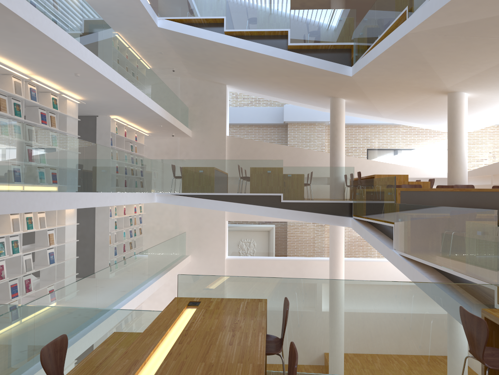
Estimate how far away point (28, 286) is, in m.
6.859
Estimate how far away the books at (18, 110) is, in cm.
655.5
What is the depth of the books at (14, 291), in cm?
651.1
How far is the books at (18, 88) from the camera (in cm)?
656.6
